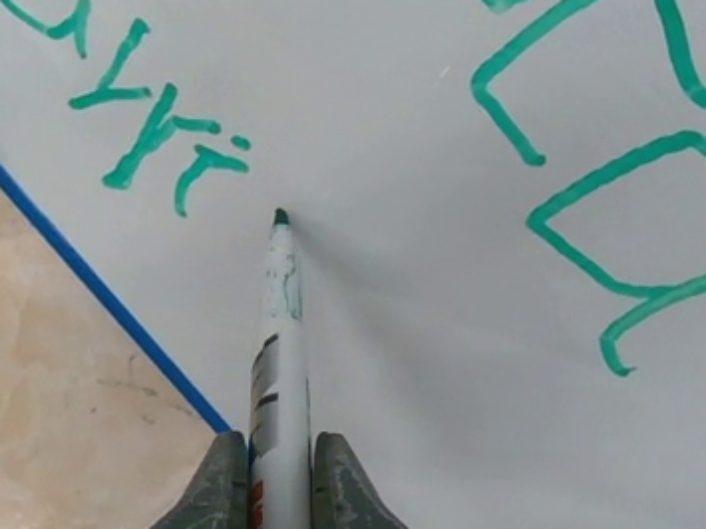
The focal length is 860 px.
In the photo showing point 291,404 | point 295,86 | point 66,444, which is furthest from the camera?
point 66,444

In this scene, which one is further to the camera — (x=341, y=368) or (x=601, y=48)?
(x=341, y=368)

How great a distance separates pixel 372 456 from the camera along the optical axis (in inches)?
8.24

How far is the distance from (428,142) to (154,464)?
0.458ft

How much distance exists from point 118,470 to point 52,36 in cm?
12.5

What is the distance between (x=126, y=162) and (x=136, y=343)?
0.173ft

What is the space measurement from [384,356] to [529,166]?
0.189 ft

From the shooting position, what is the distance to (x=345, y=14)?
0.16m

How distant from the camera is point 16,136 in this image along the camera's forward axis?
207 millimetres

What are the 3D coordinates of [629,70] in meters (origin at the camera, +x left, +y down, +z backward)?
(-0.044, -0.031, -0.142)

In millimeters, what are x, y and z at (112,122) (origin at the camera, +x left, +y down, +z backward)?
(54, -32, -194)

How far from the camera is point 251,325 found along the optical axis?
8.18 inches

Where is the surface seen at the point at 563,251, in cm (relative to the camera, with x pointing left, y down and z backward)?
(-3.9, -0.2, -16.4)

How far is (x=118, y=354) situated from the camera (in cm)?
24.7

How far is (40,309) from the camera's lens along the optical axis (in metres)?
0.24

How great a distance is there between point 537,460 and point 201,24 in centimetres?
11.7

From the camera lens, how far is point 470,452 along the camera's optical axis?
198 mm

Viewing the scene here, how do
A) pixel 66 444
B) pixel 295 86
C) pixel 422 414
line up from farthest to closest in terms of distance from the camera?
pixel 66 444, pixel 422 414, pixel 295 86

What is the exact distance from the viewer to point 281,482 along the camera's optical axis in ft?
0.36

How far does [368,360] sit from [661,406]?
63mm

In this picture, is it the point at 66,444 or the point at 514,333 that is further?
the point at 66,444

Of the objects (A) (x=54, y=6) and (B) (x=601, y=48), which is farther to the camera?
(A) (x=54, y=6)

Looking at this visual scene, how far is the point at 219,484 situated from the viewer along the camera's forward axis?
10.6cm
